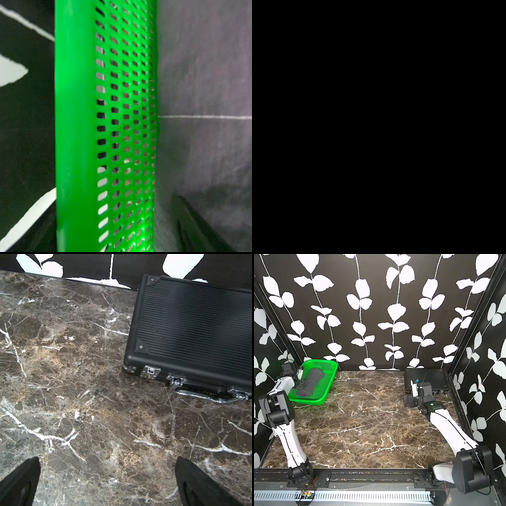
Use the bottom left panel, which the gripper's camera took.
Tell me whether the jaws would still fall short of the black case at [211, 330] once pushed 0.09 meters along their axis. yes
Gripper needs to go left or right to reach the black case at [211, 330]? Reply in plain English. Right!
